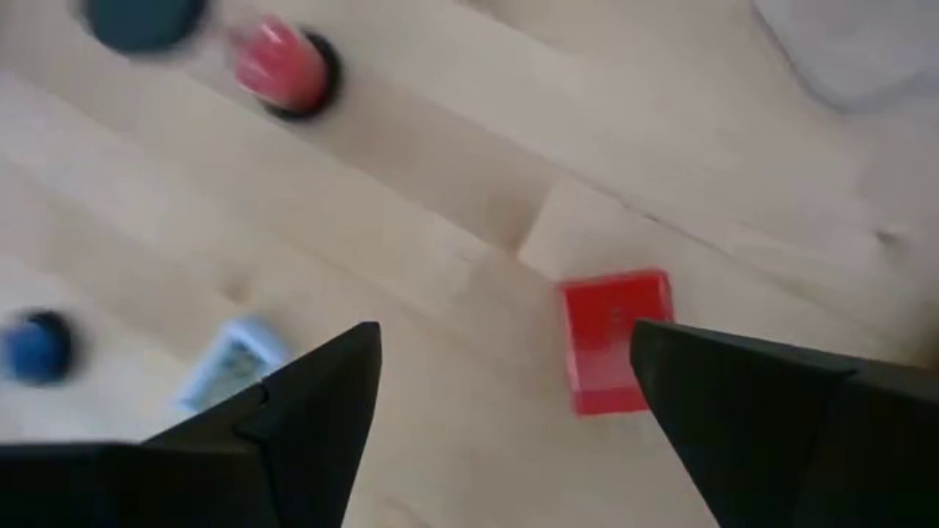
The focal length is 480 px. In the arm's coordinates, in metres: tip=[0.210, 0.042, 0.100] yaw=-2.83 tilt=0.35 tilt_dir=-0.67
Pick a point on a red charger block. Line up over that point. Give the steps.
Red charger block: pixel (608, 301)
Going straight down, the gripper lands at: (541, 286)
Error right in the picture ≈ 0.029 m
Error up in the picture ≈ -0.004 m
Picture right, in the arm's axes = (cos(yaw), sin(yaw)) = (cos(-2.83), sin(-2.83)) = (-0.952, -0.307)
Picture up, in the arm's axes = (-sin(yaw), cos(yaw)) = (0.307, -0.952)
Move = error right × picture right + error up × picture up = 0.029 × (-0.952, -0.307) + (-0.004) × (0.307, -0.952) = (-0.029, -0.005) m
New position = tip + move = (0.210, 0.042) + (-0.029, -0.005) = (0.181, 0.037) m
Distance to move = √((-0.029)² + (-0.005)²) = 0.029 m
Lined up before moving (within 0.02 m)? 0.029 ≥ 0.02, so no
